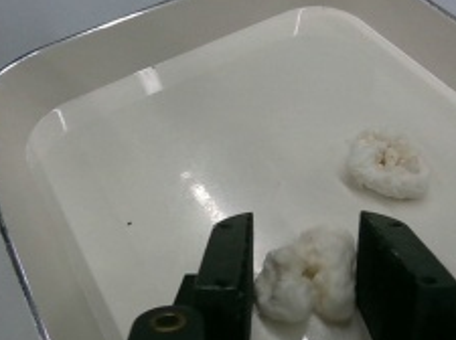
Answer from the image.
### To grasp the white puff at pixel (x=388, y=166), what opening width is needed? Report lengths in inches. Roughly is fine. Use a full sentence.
Measured across, the white puff at pixel (x=388, y=166) comes to 1 inch.

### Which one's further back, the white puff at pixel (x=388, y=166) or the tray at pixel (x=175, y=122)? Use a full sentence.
Of the white puff at pixel (x=388, y=166) and the tray at pixel (x=175, y=122), the camera is farther from the tray.

